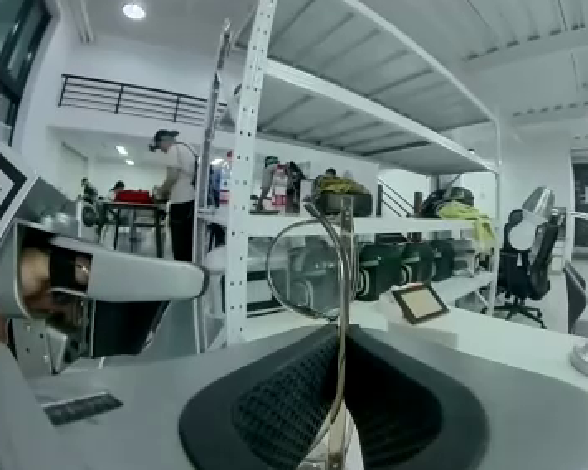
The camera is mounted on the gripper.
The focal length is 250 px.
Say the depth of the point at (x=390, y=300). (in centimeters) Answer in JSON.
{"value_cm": 67.8}
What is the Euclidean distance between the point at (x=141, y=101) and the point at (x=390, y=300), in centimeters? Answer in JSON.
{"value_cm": 693.6}
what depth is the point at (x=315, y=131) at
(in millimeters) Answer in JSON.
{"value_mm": 1160}
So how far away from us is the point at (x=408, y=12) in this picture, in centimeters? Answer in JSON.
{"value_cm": 154.8}
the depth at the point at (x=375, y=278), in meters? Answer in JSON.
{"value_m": 1.069}
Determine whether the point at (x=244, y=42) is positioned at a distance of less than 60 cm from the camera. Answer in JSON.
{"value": false}
